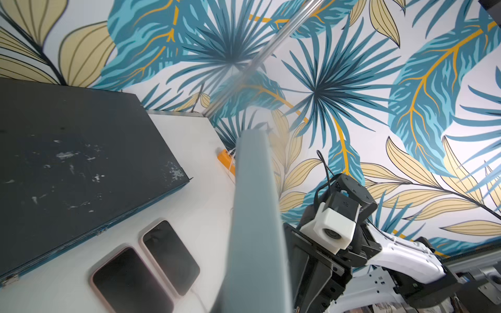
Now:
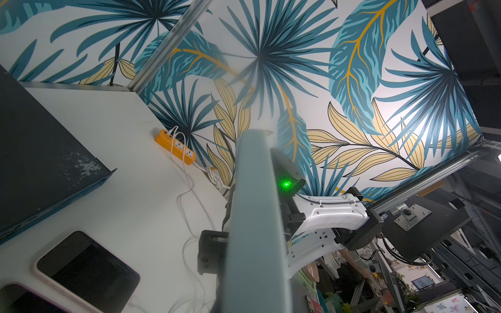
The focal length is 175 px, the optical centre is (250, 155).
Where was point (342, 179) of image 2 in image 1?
[402, 222]
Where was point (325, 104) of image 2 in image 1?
[383, 138]
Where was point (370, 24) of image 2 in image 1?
[440, 62]
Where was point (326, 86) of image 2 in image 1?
[385, 121]
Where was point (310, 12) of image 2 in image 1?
[370, 52]
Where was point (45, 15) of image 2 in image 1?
[167, 68]
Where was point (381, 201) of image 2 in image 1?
[457, 257]
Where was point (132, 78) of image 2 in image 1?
[207, 107]
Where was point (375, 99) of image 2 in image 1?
[446, 138]
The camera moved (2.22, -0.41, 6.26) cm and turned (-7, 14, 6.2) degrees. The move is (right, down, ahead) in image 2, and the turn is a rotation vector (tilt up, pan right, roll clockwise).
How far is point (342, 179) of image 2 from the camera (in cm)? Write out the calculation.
In image 1: (402, 222)
Lens distortion: small
Without the rotation = (402, 222) rotated by (7, -14, -6.2) degrees = (340, 179)
Shift in x = 340 - 342 = -2 px, too small to triangulate
Depth: about 75.1 cm
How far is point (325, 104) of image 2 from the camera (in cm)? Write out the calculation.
In image 1: (383, 138)
Lens distortion: small
Without the rotation = (383, 138) rotated by (7, -14, -6.2) degrees = (324, 109)
Shift in y = 109 - 104 = 5 px, too small to triangulate
Depth: about 66.6 cm
